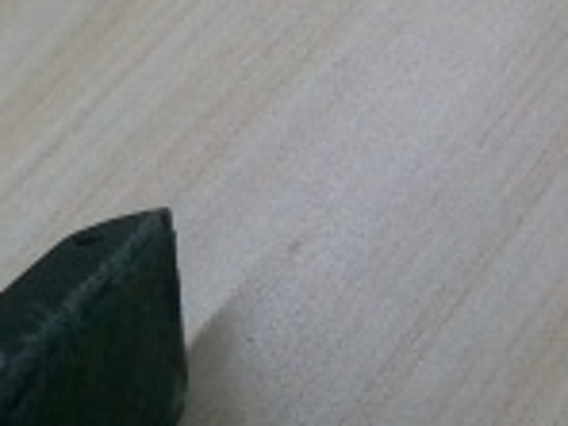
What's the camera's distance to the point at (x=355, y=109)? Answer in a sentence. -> The distance from the camera to the point at (x=355, y=109) is 12.2 centimetres.
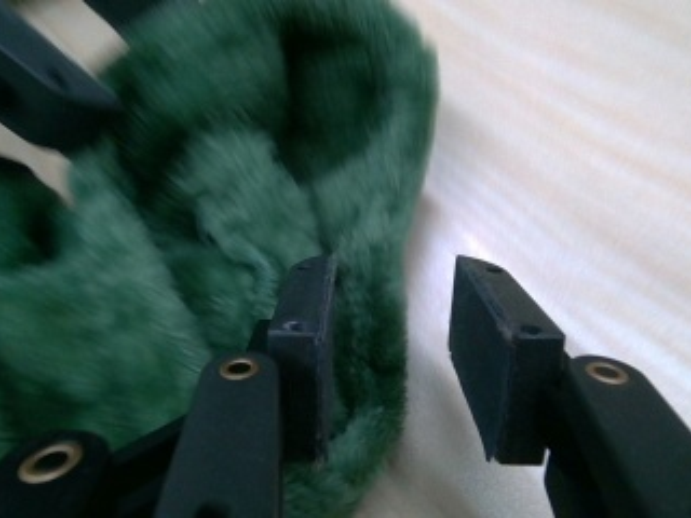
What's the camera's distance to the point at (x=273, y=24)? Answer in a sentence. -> The distance from the camera to the point at (x=273, y=24) is 10.6 centimetres.
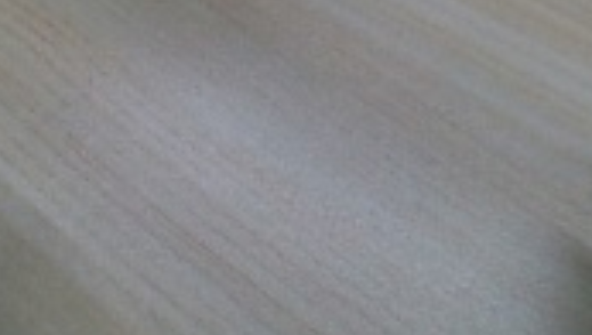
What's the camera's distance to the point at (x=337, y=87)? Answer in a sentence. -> The distance from the camera to the point at (x=337, y=87) is 11.6 centimetres.
